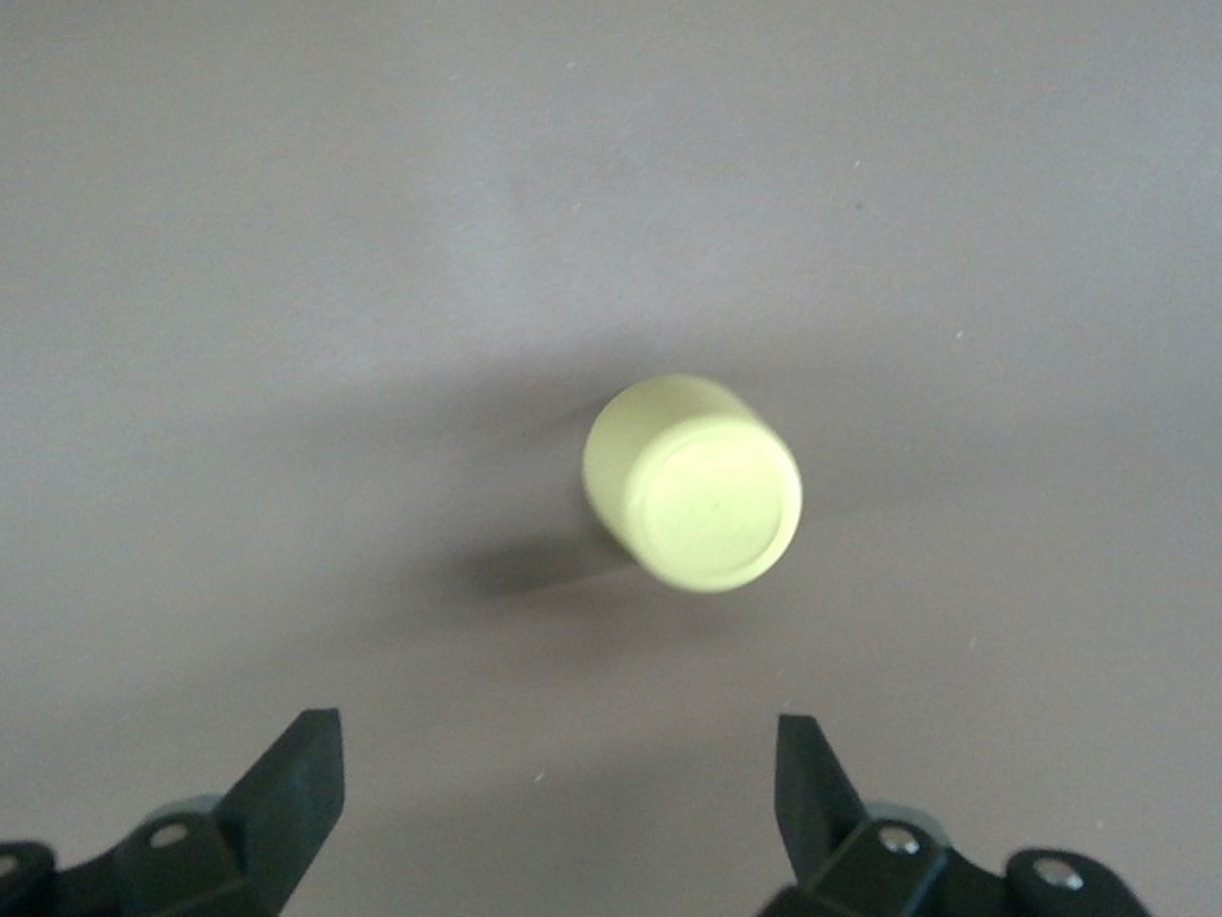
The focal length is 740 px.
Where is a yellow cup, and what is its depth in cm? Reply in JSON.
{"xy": [695, 484], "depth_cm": 22.5}
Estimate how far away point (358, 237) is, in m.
0.286
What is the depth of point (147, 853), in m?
0.101
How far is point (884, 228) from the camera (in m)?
0.301
